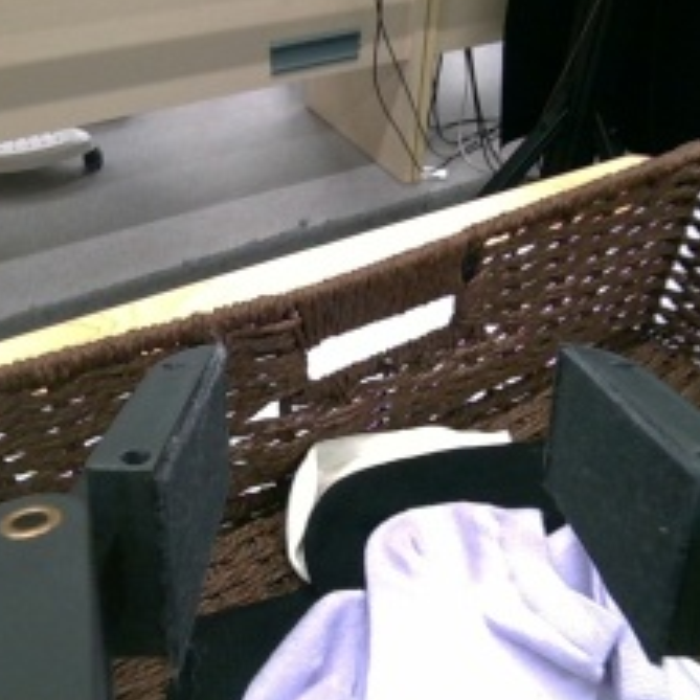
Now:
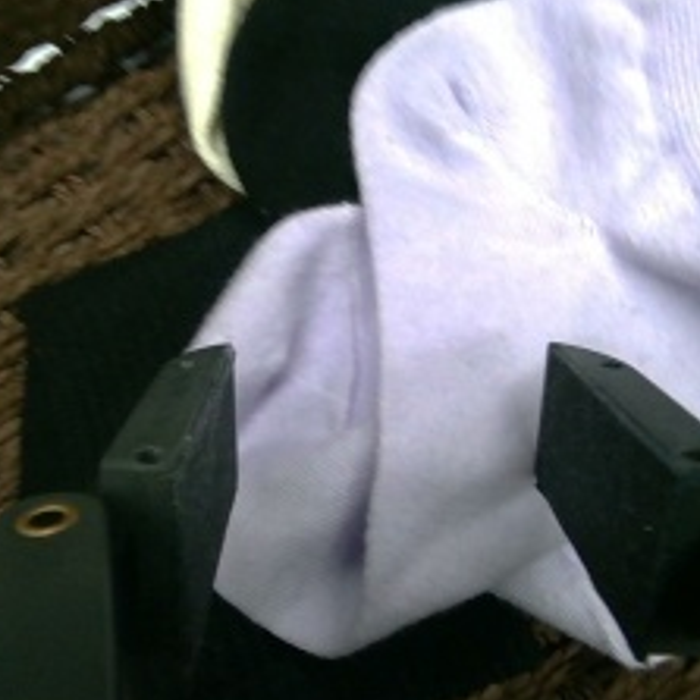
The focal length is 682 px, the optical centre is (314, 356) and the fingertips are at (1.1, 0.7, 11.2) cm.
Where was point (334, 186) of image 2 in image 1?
[354, 581]
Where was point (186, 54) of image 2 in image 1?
[291, 513]
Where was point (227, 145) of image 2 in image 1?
[304, 558]
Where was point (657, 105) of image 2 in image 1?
[505, 559]
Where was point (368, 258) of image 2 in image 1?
[368, 618]
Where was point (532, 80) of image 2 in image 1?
[449, 543]
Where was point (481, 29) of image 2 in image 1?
[427, 518]
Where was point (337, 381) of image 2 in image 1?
[346, 682]
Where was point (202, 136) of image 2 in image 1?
[293, 552]
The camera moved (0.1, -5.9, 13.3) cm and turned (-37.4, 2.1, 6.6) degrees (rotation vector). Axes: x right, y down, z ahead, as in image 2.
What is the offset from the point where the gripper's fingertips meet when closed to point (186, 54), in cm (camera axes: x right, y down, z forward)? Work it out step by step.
Same point in image 1: (291, 513)
Lens distortion: small
Corrected for the turn = (291, 513) rotated by (37.4, -2.1, -6.6) degrees = (254, 51)
Disparity in x = 254 - 186 = 68 px
Pixels from centre = 254 - 314 = -60 px
Depth = (focal length * move right - pixels from centre * move ahead) / disparity = (682 * 0.1 - (-60) * 13.3) / 68 = (68.2 - (-798)) / 68 = 866.2 / 68 = 12.7 cm
Right of the camera = (x - centre x) * depth / focal length = (186 - 314) * 12.7 / 682 = -2.4 cm
Down from the camera = (y - centre y) * depth / focal length = (54 - 356) * 12.7 / 682 = -5.6 cm
From the fingertips = (right, down, depth) - fingertips = (-2.4, -5.6, 12.7) - (1.1, 0.7, 11.2) = (-3.5, -6.3, 1.5) cm
Would the fingertips close on that exact spot? no
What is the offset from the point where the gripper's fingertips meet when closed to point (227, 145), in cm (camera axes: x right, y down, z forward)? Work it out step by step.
Same point in image 1: (304, 558)
Lens distortion: too large to triangulate
Estimated depth: about 13.3 cm
Right of the camera = (x - centre x) * depth / focal length = (227 - 314) * 13.3 / 682 = -1.7 cm
Down from the camera = (y - centre y) * depth / focal length = (145 - 356) * 13.3 / 682 = -4.1 cm
From the fingertips = (right, down, depth) - fingertips = (-1.7, -4.1, 13.3) - (1.1, 0.7, 11.2) = (-2.8, -4.8, 2.1) cm
Would the fingertips close on that exact spot? no
